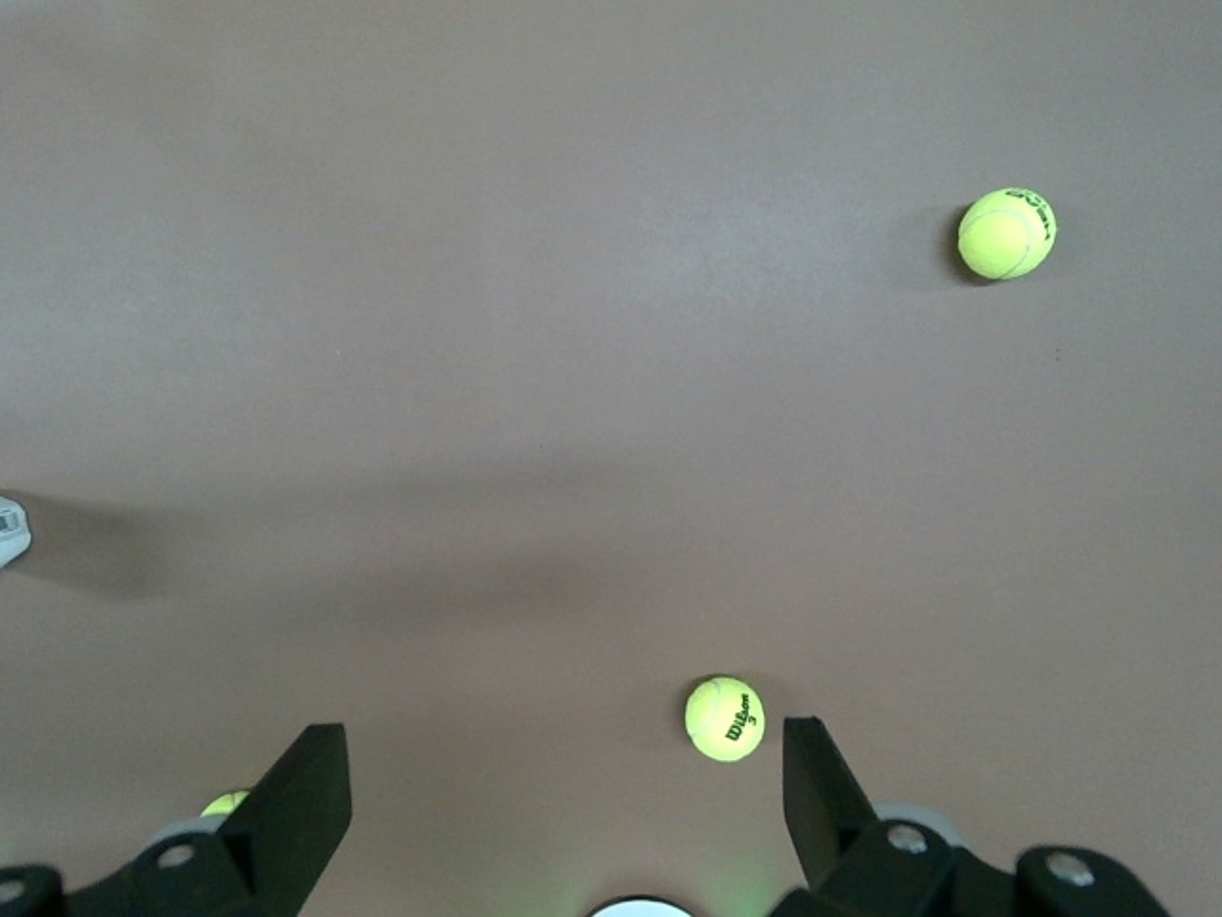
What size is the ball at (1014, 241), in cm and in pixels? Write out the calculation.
Physical size ≈ 6.6 cm
Edges: (975, 202), (1037, 264)
Size in the image = √((1037 - 975)² + (264 - 202)²) = 88 px
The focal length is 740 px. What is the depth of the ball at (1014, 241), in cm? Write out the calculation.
Depth = focal length × physical size / size in the image = 740 × 6.6 / 88 = 55.5 cm
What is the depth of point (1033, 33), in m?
0.570
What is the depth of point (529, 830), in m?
0.704
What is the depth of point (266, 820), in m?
0.116
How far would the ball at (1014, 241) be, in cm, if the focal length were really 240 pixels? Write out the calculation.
Depth = focal length × physical size / size in the image = 240 × 6.6 / 88 = 18.0 cm
